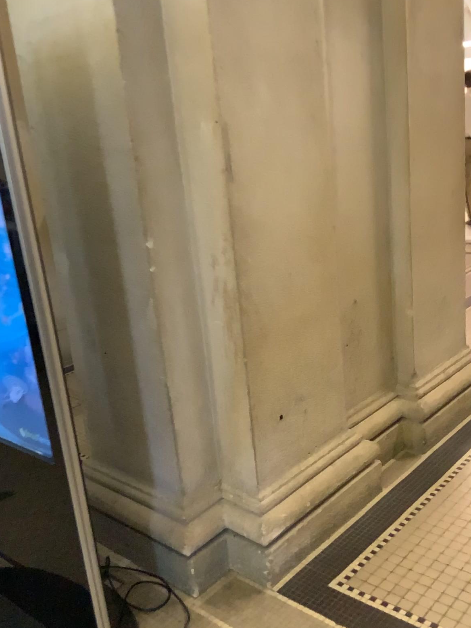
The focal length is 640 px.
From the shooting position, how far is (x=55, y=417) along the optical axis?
5.23 ft

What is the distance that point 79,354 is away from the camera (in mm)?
2321

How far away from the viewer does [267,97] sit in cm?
197

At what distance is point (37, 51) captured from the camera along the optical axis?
6.58 ft

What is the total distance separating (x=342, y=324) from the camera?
2455 mm

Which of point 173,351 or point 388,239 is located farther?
point 388,239

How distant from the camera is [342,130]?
7.94 feet

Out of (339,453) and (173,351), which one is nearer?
(173,351)

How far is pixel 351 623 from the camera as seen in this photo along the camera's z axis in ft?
6.22

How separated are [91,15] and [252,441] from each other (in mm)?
1365

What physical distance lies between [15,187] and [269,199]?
0.84m

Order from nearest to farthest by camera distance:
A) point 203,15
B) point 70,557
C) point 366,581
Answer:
point 203,15
point 366,581
point 70,557

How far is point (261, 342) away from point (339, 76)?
41.5 inches

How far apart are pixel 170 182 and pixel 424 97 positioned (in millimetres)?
1347

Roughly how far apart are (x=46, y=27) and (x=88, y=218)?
22.7 inches

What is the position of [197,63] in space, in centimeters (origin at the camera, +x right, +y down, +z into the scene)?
(-11, -70, 180)

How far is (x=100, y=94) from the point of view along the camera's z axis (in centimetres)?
185

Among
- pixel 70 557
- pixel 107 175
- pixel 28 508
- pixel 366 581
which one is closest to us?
pixel 107 175

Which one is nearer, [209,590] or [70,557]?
[209,590]

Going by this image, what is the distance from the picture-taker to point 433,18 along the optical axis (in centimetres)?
269

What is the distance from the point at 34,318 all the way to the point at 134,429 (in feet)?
2.65

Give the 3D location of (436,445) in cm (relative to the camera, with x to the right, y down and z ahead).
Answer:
(89, 58, 284)

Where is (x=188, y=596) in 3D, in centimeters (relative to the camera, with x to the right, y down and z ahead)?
(-15, 92, 208)
